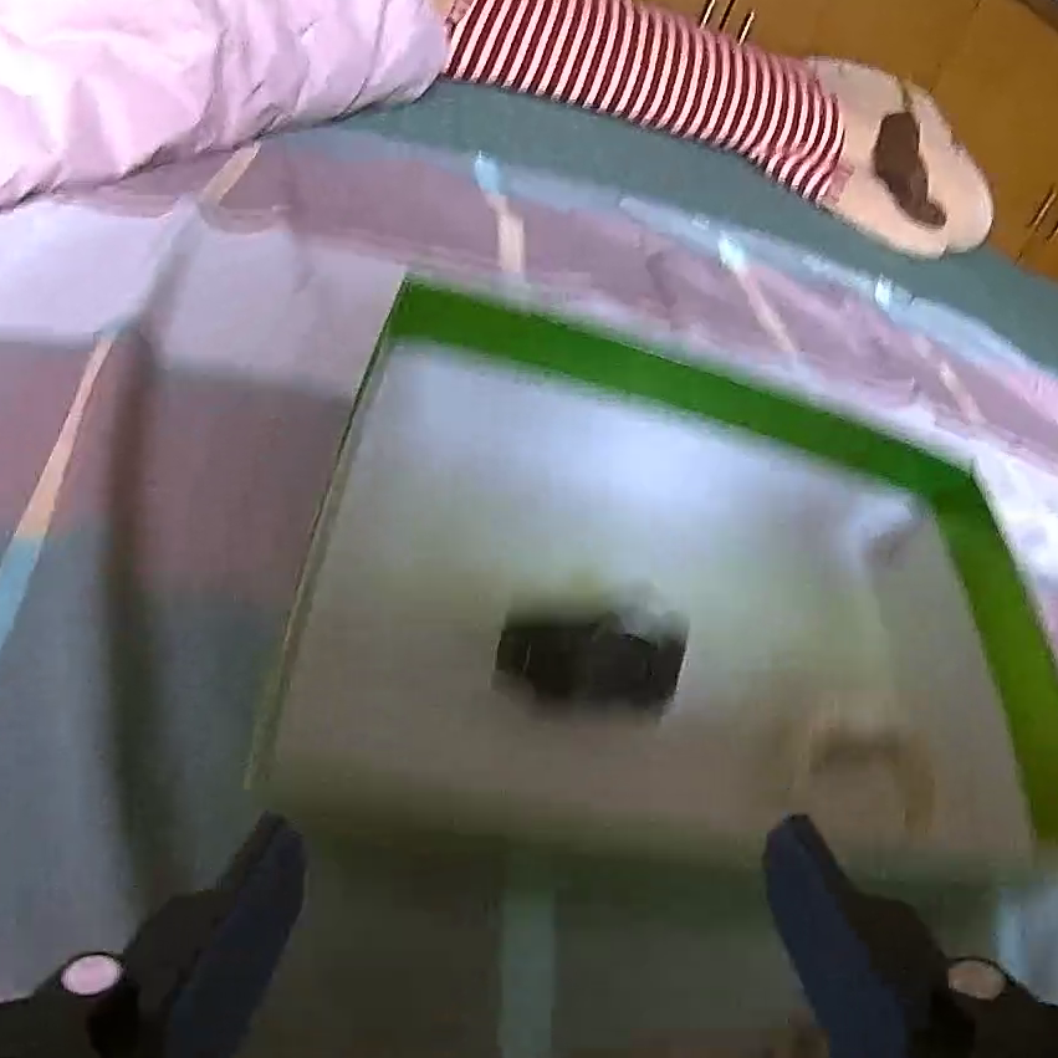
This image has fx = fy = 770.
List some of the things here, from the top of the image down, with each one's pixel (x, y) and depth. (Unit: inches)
1. black object: [601, 659]; 9.7 in
2. beige ring: [826, 740]; 9.9 in

